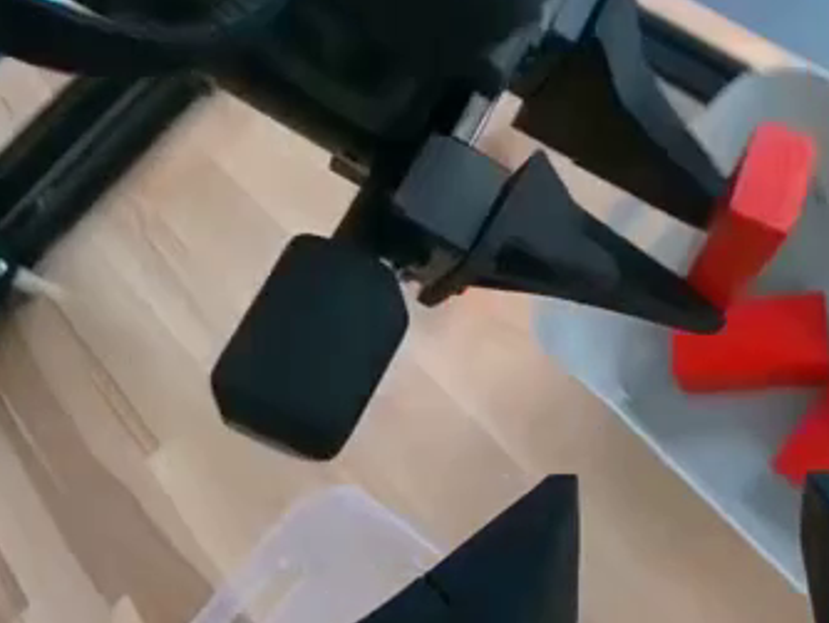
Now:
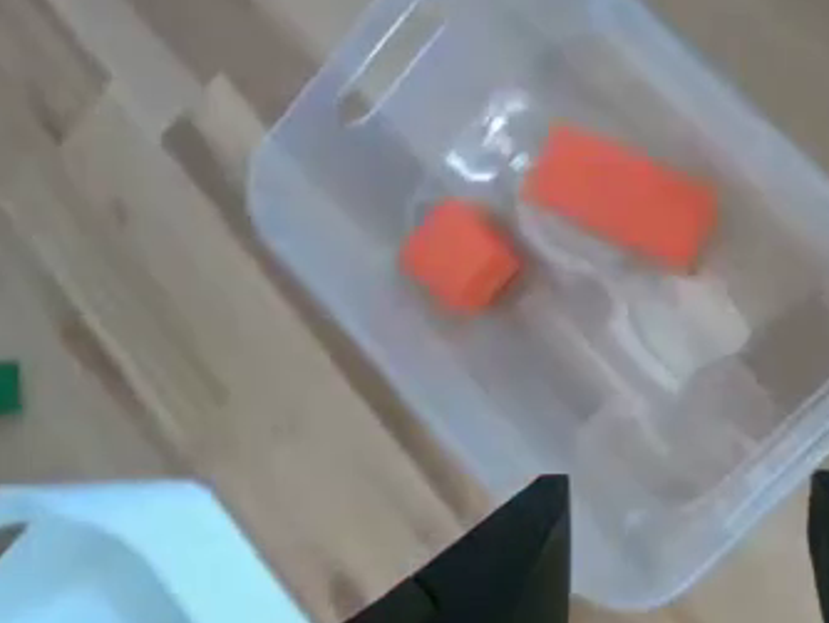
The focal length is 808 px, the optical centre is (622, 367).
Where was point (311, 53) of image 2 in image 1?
[207, 577]
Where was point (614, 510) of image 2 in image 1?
out of view
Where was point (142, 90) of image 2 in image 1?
[55, 615]
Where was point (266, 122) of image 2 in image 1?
out of view
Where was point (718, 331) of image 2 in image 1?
out of view
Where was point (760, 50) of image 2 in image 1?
[598, 567]
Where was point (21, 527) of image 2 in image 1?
out of view
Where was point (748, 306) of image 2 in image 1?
out of view
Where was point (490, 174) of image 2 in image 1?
out of view
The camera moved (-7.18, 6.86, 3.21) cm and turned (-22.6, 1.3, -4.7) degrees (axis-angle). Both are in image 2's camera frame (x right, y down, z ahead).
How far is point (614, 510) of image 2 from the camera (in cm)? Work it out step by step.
Match in image 1: out of view, so can't triangulate
Depth by eye ≈ 32.5 cm
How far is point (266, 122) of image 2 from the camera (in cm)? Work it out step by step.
Match in image 1: out of view, so can't triangulate
Depth by eye ≈ 35.7 cm
